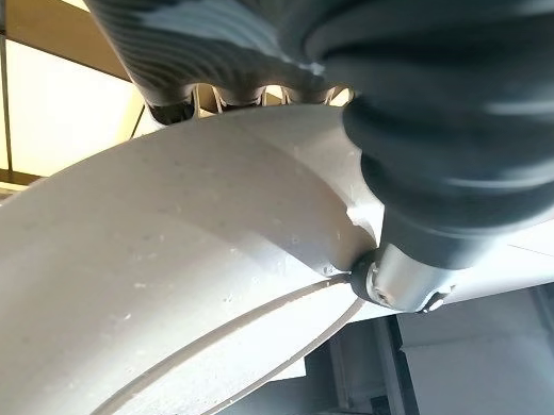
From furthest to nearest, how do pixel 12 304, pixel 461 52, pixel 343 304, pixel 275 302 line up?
pixel 343 304, pixel 275 302, pixel 12 304, pixel 461 52

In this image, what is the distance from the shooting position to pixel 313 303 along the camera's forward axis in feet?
0.48

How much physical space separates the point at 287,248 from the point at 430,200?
0.143 feet

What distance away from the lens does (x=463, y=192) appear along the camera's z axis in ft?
0.22

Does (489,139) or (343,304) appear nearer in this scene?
(489,139)

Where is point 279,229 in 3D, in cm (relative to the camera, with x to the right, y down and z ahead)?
(0.1, 0.7, 9.9)

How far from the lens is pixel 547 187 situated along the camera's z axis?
2.65 inches

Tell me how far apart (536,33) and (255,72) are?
0.208ft

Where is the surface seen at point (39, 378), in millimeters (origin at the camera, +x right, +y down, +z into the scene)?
(-67, 48, 88)

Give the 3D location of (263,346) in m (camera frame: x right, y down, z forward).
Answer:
(-0.007, 0.074, 0.169)

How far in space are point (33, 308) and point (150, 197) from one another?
41 mm

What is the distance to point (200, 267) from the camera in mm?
95

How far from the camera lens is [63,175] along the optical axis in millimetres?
84

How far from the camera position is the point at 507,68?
49 mm

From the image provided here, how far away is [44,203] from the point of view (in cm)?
8.3

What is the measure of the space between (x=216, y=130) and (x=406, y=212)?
0.05 meters

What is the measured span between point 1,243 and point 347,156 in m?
0.10

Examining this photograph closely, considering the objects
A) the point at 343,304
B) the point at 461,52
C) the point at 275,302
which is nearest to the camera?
the point at 461,52

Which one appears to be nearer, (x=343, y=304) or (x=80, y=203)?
(x=80, y=203)

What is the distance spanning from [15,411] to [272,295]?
0.09 meters

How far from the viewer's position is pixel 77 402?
0.10 m

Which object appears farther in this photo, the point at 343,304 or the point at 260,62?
the point at 343,304

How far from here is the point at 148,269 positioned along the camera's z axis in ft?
0.29
